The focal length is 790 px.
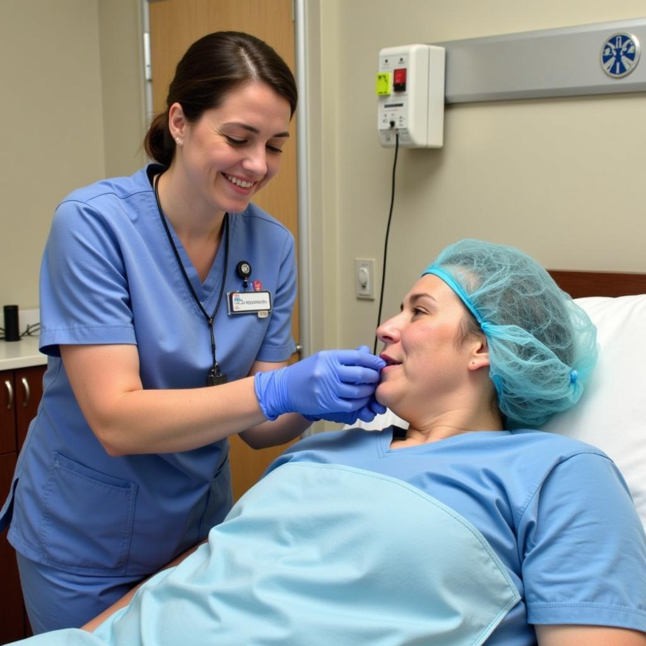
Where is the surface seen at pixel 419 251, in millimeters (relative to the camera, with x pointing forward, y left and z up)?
(2252, -273, 203)

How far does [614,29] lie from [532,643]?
136cm

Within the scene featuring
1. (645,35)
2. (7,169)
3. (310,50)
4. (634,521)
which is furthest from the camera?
(7,169)

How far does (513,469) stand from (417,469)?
15 centimetres

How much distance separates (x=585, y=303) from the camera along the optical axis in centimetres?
164

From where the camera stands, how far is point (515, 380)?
1310 millimetres

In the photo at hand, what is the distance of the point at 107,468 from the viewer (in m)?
1.45

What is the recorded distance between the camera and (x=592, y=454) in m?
1.18

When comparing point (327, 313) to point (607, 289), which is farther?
point (327, 313)

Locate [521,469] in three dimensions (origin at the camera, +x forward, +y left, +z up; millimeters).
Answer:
(1198, -300, -221)

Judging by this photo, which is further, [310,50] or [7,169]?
[7,169]

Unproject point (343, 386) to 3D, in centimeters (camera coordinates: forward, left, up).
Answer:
(131, -3, -10)

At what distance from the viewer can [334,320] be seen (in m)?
2.52

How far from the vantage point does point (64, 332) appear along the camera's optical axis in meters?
1.32

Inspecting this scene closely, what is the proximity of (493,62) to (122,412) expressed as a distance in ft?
4.30

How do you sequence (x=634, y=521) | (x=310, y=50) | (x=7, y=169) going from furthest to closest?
(x=7, y=169) > (x=310, y=50) > (x=634, y=521)

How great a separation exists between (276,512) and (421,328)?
1.30 feet

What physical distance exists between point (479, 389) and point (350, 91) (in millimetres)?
1279

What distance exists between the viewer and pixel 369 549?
1.12m

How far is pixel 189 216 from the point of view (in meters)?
1.48

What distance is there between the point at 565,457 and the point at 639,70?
1.04 metres

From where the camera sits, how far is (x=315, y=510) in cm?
120

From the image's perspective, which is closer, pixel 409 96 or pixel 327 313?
pixel 409 96
